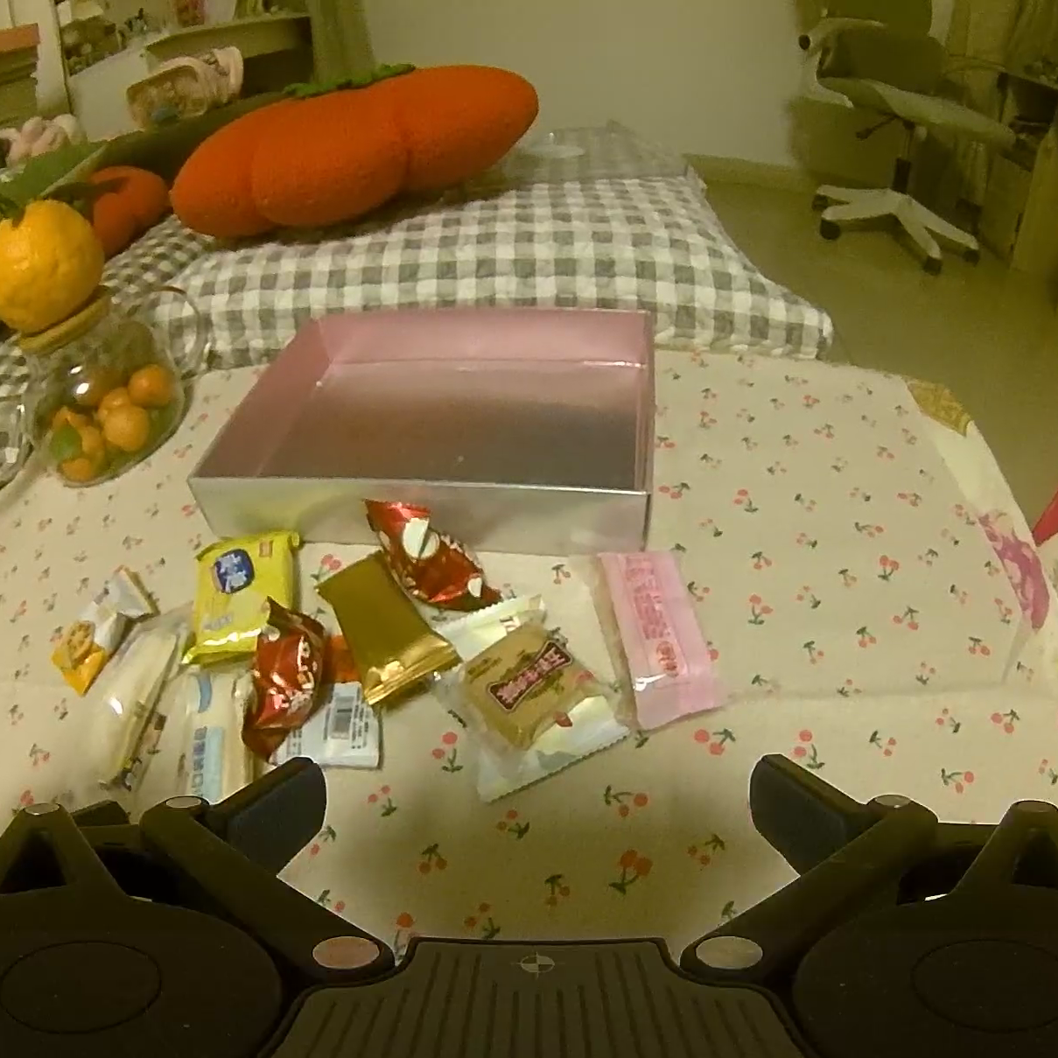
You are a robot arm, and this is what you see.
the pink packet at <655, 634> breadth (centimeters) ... 3.4
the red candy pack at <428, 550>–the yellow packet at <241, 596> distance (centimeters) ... 10.3
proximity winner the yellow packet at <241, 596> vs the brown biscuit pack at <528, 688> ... brown biscuit pack
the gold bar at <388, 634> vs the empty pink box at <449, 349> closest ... gold bar
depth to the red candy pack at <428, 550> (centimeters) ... 28.6
